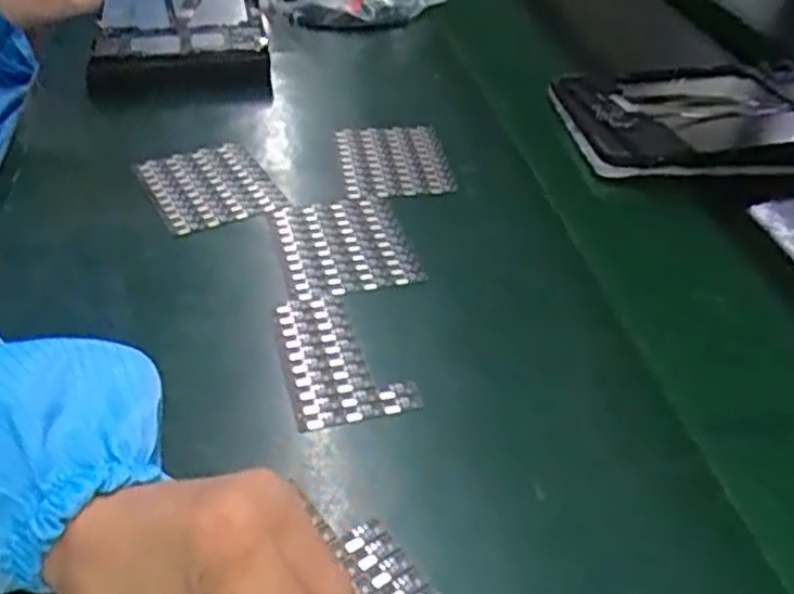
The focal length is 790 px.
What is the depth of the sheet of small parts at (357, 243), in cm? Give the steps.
Edges: (283, 258), (406, 238)
True span ≈ 8.3 cm
Apparent span = √((406 − 283)² + (258 − 238)²) = 125 px
Depth = focal length × true span / apparent span = 790 × 8.3 / 125 = 52.5 cm
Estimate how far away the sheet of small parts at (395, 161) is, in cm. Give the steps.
Edges: (340, 166), (447, 160)
True span ≈ 8.5 cm
Apparent span = √((447 − 340)² + (166 − 160)²) = 107 px
Depth = focal length × true span / apparent span = 790 × 8.5 / 107 = 62.8 cm
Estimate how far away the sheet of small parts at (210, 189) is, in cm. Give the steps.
Edges: (133, 166), (288, 204)
True span ≈ 11.6 cm
Apparent span = √((288 − 133)² + (204 − 166)²) = 160 px
Depth = focal length × true span / apparent span = 790 × 11.6 / 160 = 57.3 cm
